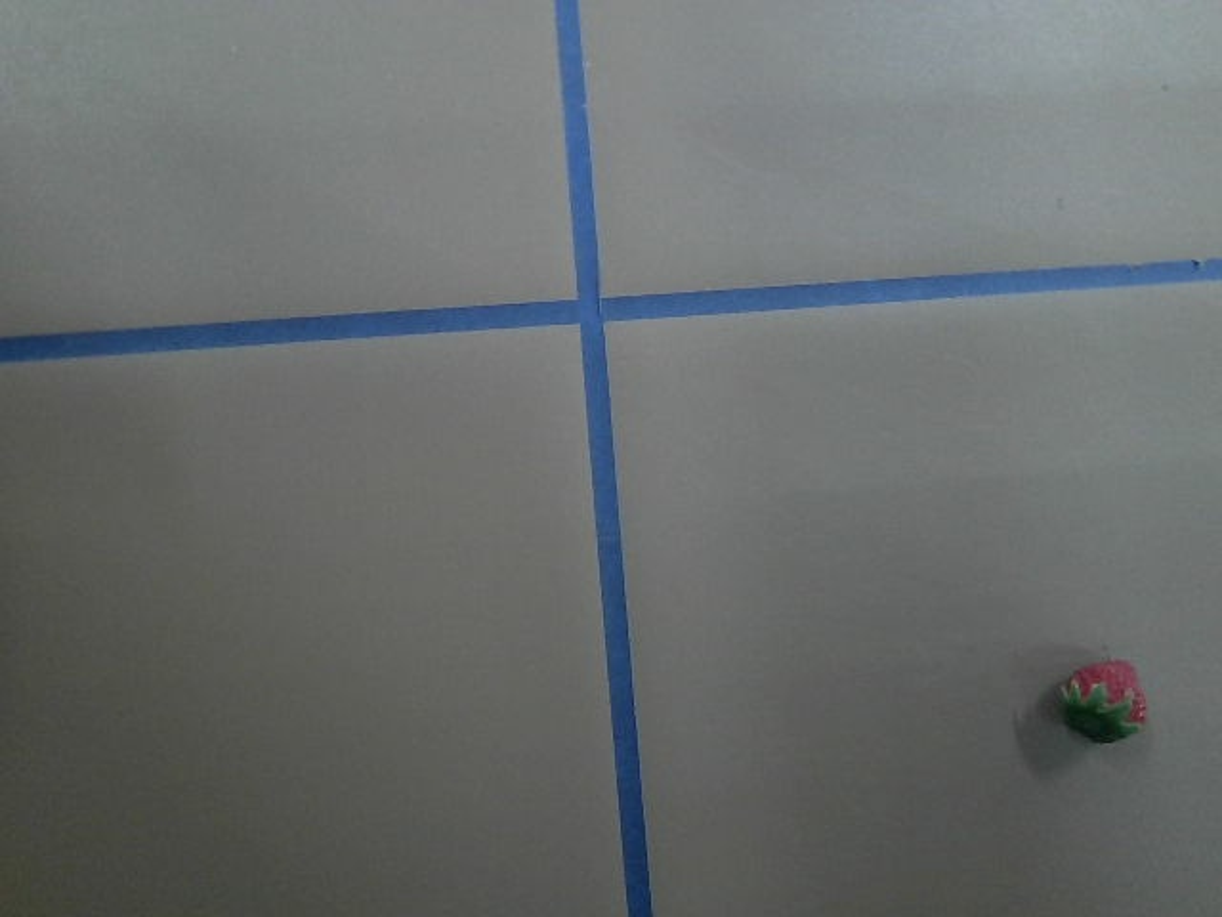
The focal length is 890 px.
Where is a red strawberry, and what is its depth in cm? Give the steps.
Pixel: (1104, 698)
Edge pixels: (1094, 664), (1113, 740)
Apparent size = sqrt((1113 - 1094)^2 + (740 - 664)^2) = 78 px
Physical size ≈ 3.0 cm
Distance = focal length * physical size / apparent size = 890 * 3.0 / 78 = 34.2 cm
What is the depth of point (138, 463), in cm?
34.6
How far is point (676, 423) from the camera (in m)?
0.36
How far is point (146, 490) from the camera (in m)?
0.35
